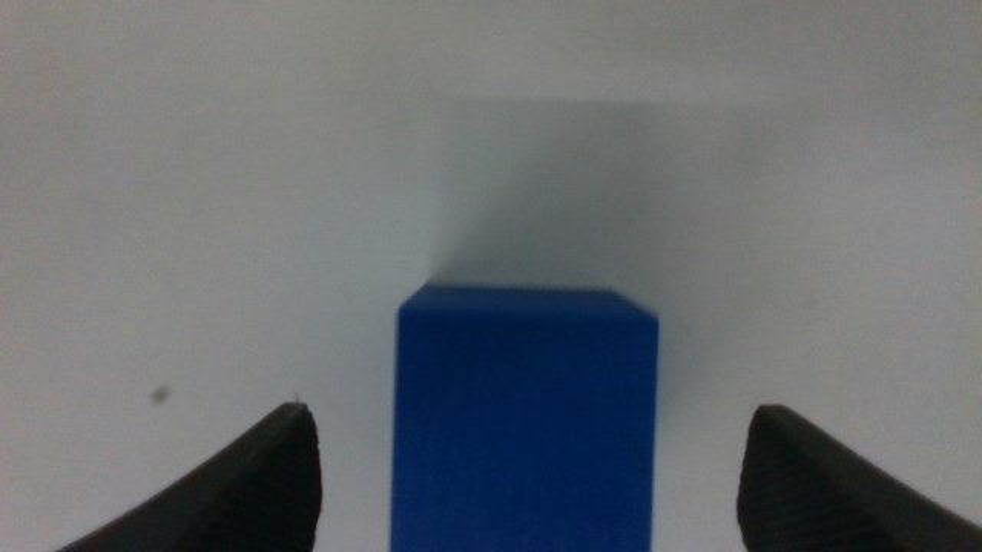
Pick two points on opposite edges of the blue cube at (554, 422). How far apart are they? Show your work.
Physical size ≈ 4.7 cm
Opposite edges: (393, 417), (654, 426)
Size in pixels = √((654 − 393)² + (426 − 417)²) = 261 px
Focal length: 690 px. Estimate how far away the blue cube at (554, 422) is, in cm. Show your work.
Depth = focal length × physical size / size in pixels = 690 × 4.7 / 261 = 12.4 cm
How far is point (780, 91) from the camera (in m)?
0.172
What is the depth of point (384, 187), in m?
0.171
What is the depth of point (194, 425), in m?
0.173
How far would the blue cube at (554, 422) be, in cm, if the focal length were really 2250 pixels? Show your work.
Depth = focal length × physical size / size in pixels = 2250 × 4.7 / 261 = 40.5 cm
